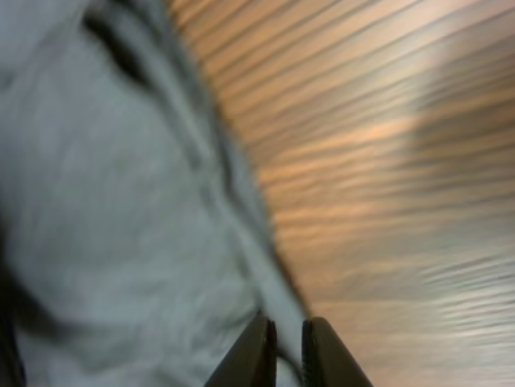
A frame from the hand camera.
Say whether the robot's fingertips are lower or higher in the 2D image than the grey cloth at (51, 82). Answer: Lower
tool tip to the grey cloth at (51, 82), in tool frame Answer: Left by 0.149 m / up by 0.021 m / forward by 0.192 m
